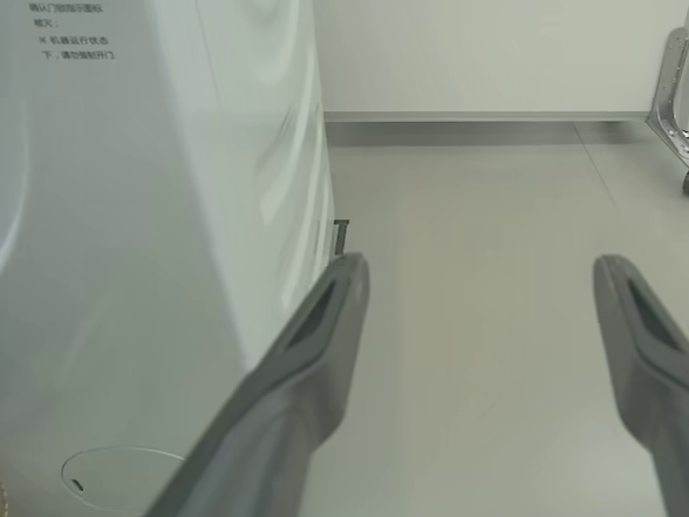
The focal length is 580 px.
The distance between the lens and point (466, 482) is 52.1 cm.
In terms of distance to the camera, between point (21, 396) and point (570, 80) the larger belongs to point (570, 80).
The camera sees point (511, 265) at a depth of 73.4 cm.
